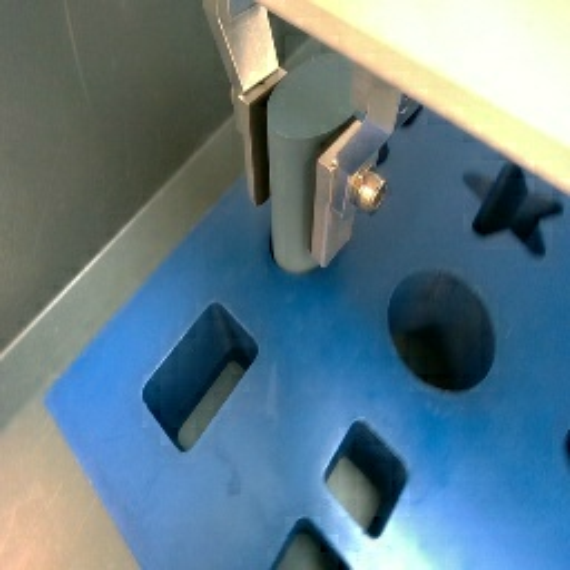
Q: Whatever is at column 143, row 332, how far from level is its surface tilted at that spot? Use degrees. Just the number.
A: 1
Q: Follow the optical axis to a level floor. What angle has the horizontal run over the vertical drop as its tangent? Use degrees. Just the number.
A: 33
